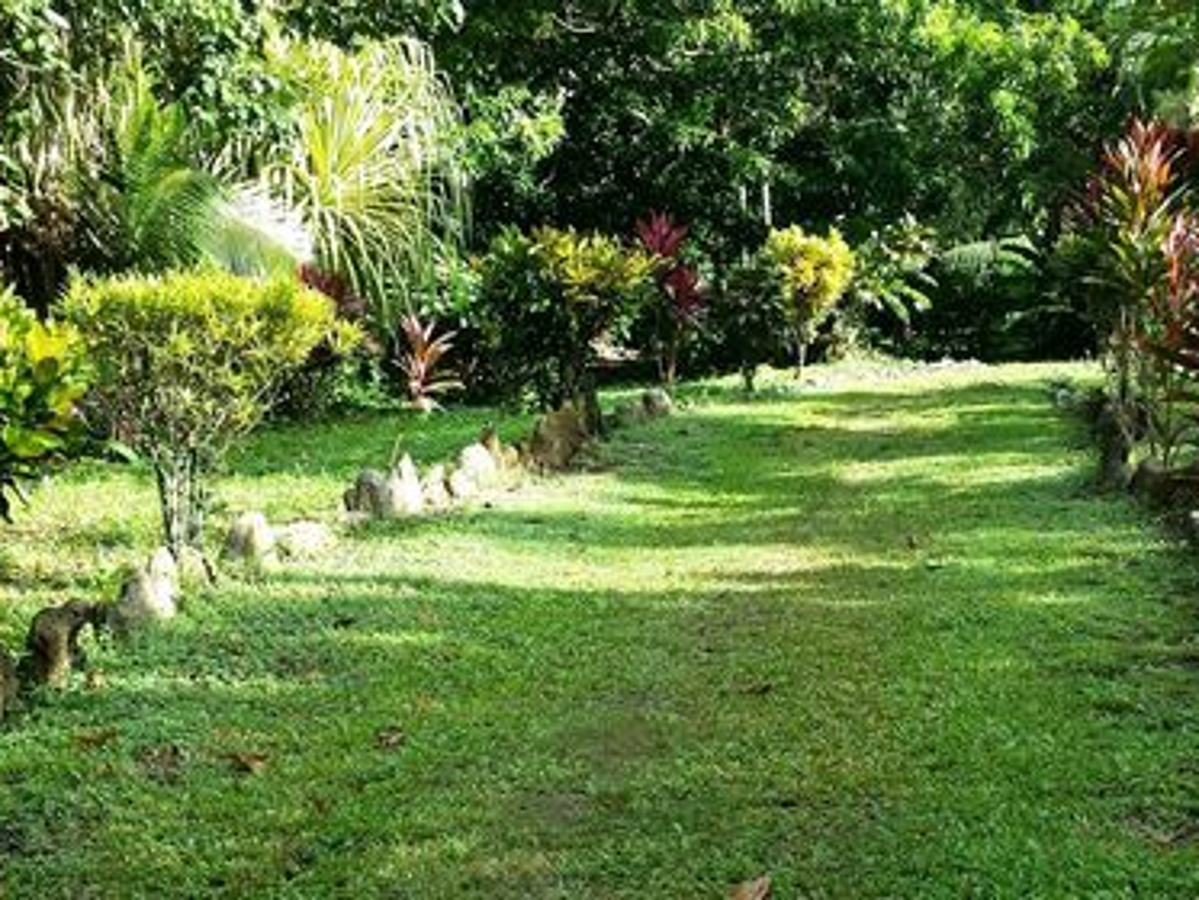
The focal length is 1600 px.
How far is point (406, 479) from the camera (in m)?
6.83
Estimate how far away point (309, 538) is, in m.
5.90
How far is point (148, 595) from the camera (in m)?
4.79
